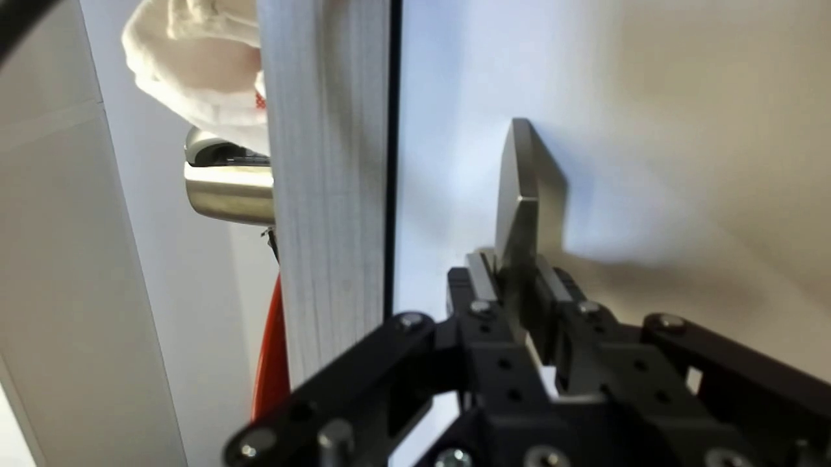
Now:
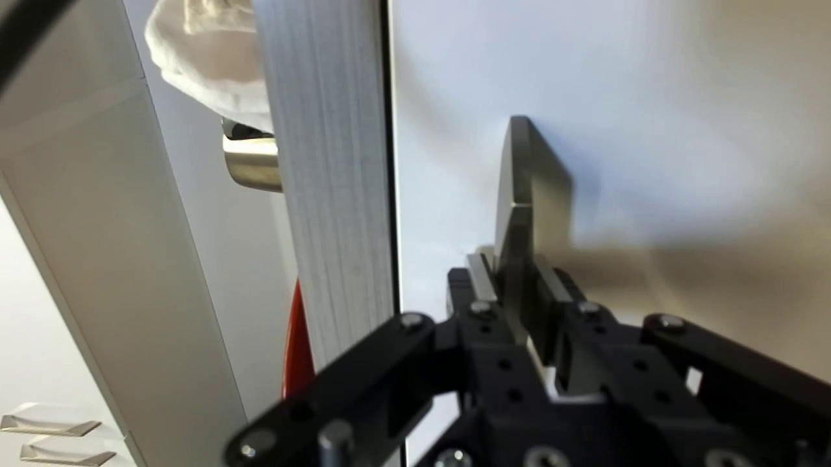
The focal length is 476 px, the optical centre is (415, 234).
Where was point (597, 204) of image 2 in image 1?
[598, 217]
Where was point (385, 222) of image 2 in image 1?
[380, 232]
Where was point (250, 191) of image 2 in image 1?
[209, 222]
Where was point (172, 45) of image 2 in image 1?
[151, 50]
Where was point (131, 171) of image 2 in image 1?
[80, 198]
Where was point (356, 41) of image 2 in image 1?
[363, 40]
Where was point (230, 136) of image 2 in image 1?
[192, 163]
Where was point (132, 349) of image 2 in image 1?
[66, 391]
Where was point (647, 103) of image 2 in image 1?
[650, 115]
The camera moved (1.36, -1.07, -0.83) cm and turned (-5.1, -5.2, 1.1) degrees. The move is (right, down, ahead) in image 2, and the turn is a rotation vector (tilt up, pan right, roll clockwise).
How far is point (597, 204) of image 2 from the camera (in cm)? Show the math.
In image 1: (598, 217)
Lens distortion: small
With the camera's turn undone = (598, 217) rotated by (5.1, 5.2, -1.1) degrees = (650, 169)
Parallax in x = 650 - 597 = 53 px
Pixels from centre = 650 - 415 = 235 px
Depth = (focal length × move right - pixels from centre × move ahead) / parallax = (476 × 1.36 - 235 × (-0.83)) / 53 = (647.36 - (-195.05)) / 53 = 842.41 / 53 = 15.9 cm
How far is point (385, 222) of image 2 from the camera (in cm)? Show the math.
In image 1: (380, 232)
Lens distortion: small
With the camera's turn undone = (380, 232) rotated by (5.1, 5.2, -1.1) degrees = (423, 190)
Parallax in x = 423 - 385 = 38 px
Pixels from centre = 423 - 415 = 8 px
Depth = (focal length × move right - pixels from centre × move ahead) / parallax = (476 × 1.36 - 8 × (-0.83)) / 38 = (647.36 - (-6.64)) / 38 = 654 / 38 = 17.2 cm
